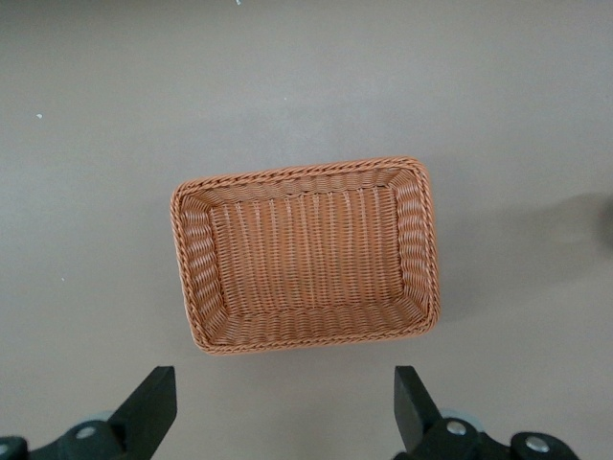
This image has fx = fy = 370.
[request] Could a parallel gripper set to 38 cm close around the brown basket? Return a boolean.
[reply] True
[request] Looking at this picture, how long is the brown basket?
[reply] About 34.0 cm
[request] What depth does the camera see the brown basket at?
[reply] About 55.0 cm
